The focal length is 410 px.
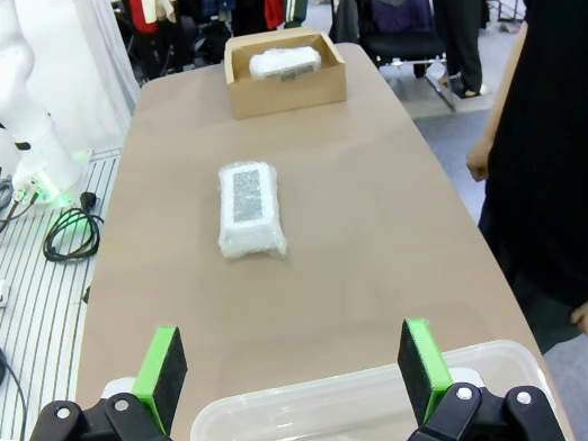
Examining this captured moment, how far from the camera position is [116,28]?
2021mm

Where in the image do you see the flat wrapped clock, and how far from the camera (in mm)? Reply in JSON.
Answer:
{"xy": [251, 208], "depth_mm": 575}

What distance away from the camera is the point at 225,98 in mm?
907

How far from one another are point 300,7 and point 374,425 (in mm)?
1759

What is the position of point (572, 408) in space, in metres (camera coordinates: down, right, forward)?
(0.659, 0.977, 1.092)

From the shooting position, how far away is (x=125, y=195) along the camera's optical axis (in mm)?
715

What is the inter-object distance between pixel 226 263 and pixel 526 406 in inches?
20.60

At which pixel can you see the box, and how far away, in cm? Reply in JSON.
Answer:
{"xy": [285, 93], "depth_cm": 81.2}

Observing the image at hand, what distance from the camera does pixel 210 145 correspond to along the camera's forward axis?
0.79 meters

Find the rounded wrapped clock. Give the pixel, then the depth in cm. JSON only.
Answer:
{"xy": [285, 62], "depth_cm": 83.4}

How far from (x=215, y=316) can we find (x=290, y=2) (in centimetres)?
160.9

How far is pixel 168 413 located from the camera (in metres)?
0.11

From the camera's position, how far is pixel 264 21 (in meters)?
1.85

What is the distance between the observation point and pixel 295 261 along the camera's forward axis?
0.57 meters

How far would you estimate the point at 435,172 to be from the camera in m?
0.67

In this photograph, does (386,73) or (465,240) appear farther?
(386,73)

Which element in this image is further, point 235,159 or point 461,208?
point 235,159

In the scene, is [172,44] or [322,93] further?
[172,44]

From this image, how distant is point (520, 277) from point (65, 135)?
2.11 m

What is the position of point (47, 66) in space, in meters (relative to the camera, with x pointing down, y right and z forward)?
(-0.732, -1.170, 1.618)
